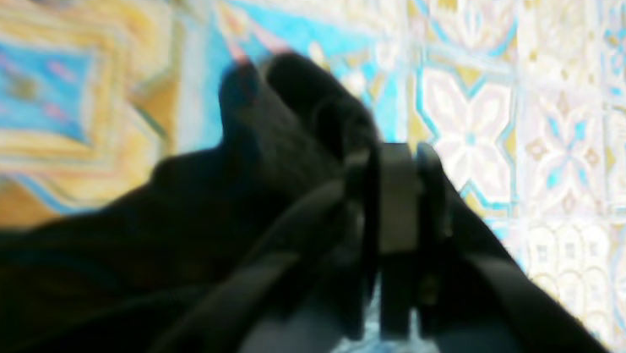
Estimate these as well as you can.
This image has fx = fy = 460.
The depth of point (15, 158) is 14.3 centimetres.
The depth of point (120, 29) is 16.2 centimetres.
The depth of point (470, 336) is 7.7 centimetres.
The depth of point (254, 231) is 16.5 centimetres.
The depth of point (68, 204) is 14.6 centimetres.
